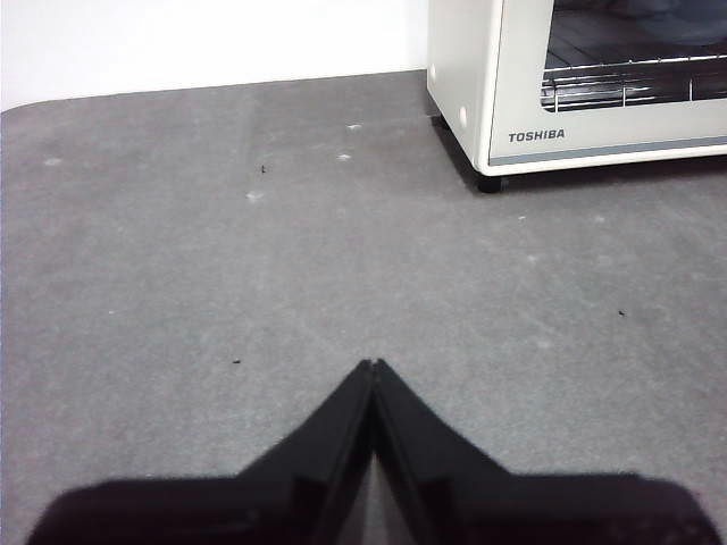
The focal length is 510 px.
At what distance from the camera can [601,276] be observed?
32.3 cm

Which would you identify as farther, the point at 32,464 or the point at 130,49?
the point at 130,49

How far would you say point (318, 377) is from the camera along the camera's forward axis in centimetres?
26.8

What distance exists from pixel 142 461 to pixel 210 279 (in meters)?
0.134

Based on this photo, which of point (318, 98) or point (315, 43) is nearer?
point (318, 98)

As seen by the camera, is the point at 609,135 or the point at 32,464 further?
the point at 609,135

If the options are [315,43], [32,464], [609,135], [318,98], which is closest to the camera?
[32,464]

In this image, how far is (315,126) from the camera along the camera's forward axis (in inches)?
21.83

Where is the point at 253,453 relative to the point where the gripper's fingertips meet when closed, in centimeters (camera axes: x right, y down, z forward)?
(-5.4, 5.2, 11.0)

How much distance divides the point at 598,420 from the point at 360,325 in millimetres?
131

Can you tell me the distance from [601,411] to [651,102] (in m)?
0.241

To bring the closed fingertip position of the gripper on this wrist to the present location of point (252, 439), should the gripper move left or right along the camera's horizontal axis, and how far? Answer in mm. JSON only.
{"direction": "left", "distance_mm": 56}

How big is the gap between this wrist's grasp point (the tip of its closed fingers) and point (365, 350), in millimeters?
159

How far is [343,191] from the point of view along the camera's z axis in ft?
1.420

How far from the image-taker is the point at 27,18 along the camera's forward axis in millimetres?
606

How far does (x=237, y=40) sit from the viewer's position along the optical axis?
0.654 metres

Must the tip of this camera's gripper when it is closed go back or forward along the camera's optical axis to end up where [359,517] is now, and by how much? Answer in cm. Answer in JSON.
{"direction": "back", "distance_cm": 2.3}

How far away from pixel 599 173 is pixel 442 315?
227mm

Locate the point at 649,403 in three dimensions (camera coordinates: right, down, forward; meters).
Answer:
(0.131, 0.061, 0.245)

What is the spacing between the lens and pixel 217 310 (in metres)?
0.314

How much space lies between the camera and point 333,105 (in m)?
0.606

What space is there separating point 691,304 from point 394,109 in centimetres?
38.5

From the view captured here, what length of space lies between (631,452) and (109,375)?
258mm

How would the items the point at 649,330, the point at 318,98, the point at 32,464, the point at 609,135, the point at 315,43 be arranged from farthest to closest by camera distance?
the point at 315,43 → the point at 318,98 → the point at 609,135 → the point at 649,330 → the point at 32,464

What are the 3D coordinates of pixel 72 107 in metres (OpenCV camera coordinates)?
(-0.372, -0.207, 0.644)

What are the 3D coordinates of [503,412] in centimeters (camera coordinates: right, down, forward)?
(6.2, 6.6, 24.4)

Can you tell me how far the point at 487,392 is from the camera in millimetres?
255
